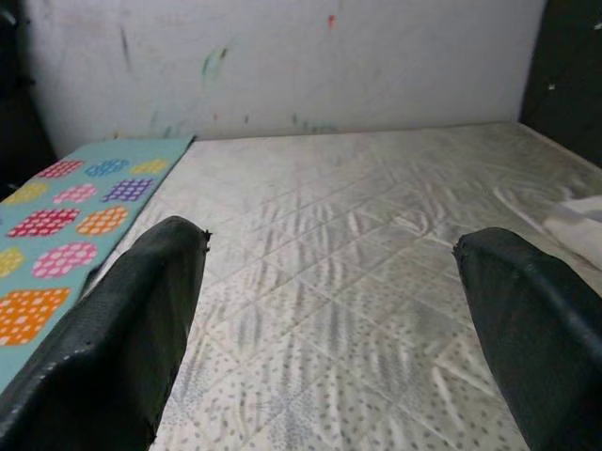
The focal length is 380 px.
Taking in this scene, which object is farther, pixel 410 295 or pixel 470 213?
pixel 470 213

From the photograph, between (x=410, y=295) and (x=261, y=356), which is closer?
(x=261, y=356)

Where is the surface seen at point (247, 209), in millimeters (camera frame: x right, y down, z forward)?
(-137, -35, 991)

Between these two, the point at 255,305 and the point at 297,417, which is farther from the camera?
the point at 255,305

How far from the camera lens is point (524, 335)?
0.076m

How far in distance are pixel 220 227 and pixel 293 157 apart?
45.7cm

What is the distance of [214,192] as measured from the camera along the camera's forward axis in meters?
1.088

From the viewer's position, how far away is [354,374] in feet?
1.793

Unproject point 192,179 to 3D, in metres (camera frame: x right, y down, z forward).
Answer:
(-0.333, -0.130, 1.178)

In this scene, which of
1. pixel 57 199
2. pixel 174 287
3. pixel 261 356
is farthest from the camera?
pixel 57 199

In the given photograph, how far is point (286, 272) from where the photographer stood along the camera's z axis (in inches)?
29.77

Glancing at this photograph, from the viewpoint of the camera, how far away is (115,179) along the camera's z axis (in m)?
1.198

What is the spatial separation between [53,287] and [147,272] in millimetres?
842

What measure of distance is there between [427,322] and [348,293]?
0.467ft

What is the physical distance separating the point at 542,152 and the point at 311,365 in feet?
3.457

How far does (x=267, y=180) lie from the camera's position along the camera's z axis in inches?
44.66

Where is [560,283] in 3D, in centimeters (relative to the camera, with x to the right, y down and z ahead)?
(4.8, 1.1, 7.1)

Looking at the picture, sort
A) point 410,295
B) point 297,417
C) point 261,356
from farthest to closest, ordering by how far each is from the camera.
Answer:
point 410,295, point 261,356, point 297,417

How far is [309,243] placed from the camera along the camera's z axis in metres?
0.836

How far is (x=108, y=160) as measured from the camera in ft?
4.394

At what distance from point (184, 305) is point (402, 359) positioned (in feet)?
1.773

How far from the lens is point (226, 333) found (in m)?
0.630

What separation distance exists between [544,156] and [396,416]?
1.016 meters
